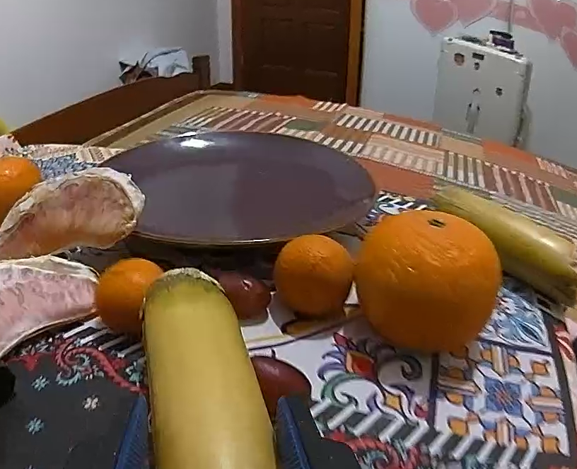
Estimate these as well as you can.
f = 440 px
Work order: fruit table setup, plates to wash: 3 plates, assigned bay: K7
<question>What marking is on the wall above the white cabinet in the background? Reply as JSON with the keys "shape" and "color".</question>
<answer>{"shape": "hearts", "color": "pink"}</answer>
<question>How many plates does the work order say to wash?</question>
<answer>3 plates</answer>
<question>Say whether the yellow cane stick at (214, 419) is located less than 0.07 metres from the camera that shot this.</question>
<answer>no</answer>
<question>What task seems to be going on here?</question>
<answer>Picking up a yellow-green stalk piece, perhaps to put it on the plate</answer>
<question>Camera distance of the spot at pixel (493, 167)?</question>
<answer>I'd estimate 1.017 metres.</answer>
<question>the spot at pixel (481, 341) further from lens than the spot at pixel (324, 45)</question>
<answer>no</answer>
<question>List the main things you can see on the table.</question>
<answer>Dark round plate, oranges, peeled citrus pieces, yellow-green stalk pieces, reddish-brown oval fruits, patterned cloth</answer>
